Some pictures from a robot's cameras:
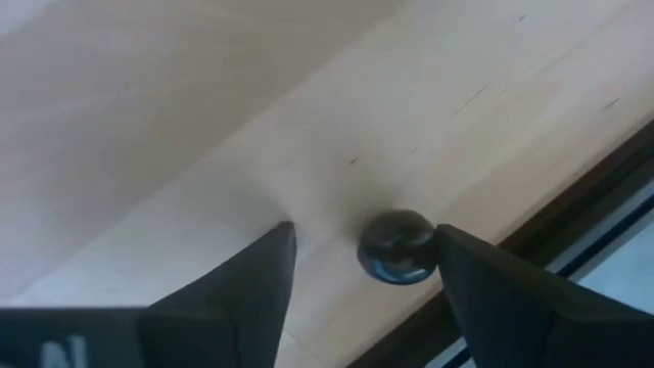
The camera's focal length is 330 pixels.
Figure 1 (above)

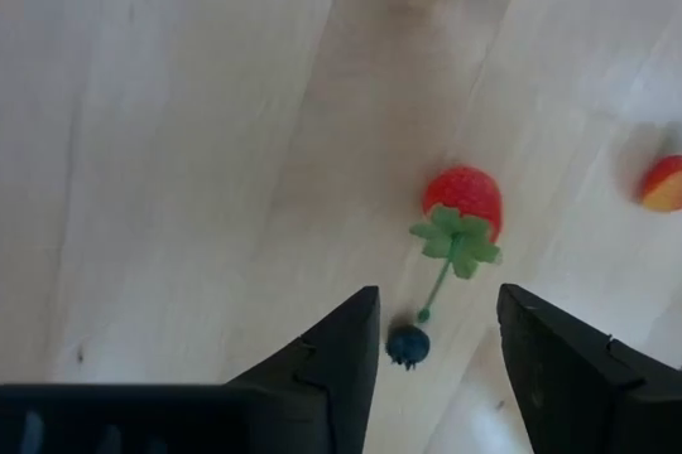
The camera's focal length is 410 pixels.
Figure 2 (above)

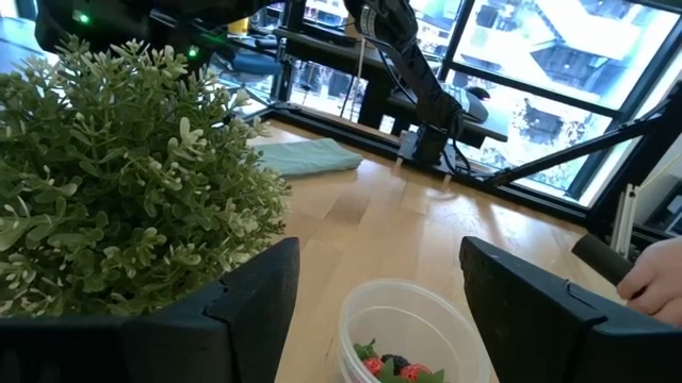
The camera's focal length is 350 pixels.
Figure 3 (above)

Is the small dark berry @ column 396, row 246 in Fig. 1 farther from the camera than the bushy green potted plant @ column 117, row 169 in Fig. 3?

no

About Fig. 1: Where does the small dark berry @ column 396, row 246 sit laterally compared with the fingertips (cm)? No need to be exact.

right 1 centimeter

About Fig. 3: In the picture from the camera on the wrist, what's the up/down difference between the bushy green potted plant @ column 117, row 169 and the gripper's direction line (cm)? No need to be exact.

up 1 centimeter

